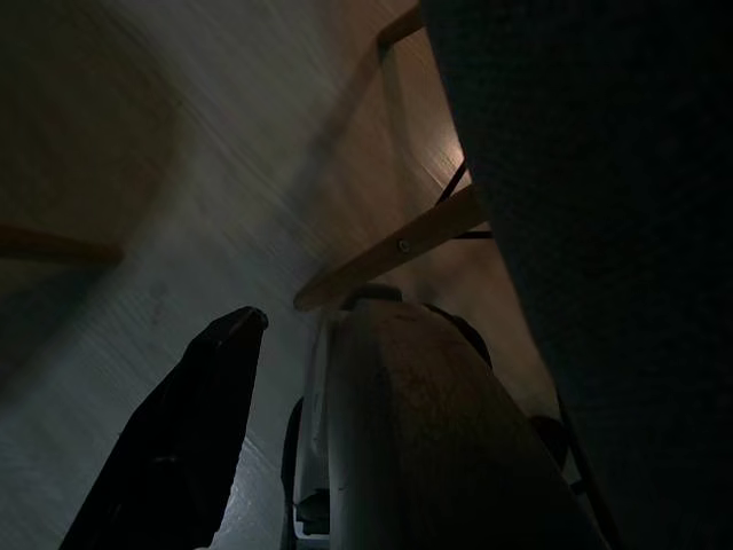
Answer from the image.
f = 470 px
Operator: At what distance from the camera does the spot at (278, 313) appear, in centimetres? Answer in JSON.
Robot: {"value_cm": 51.1}
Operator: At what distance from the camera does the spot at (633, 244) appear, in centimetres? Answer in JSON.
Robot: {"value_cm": 6.1}
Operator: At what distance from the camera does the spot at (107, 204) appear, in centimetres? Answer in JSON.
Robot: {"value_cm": 49.0}
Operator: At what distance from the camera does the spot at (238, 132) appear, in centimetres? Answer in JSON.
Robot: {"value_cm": 51.7}
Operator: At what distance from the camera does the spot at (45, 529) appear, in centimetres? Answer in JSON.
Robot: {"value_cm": 46.7}
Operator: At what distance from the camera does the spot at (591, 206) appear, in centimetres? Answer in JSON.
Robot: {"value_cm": 6.4}
